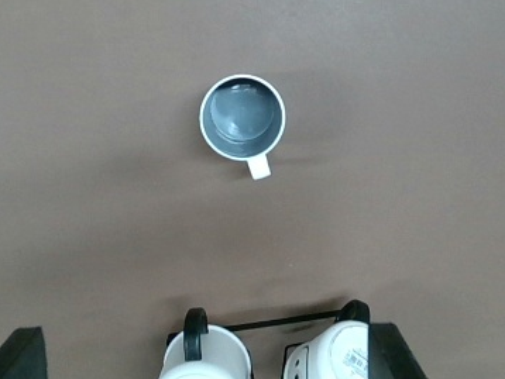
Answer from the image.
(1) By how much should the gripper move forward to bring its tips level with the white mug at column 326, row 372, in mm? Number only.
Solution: 324
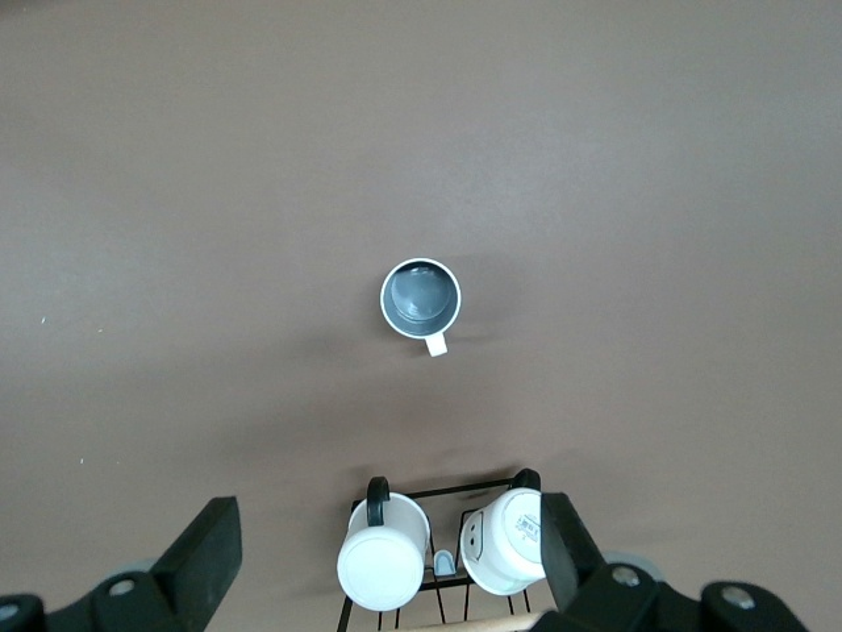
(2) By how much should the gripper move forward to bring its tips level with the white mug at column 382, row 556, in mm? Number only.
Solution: 325
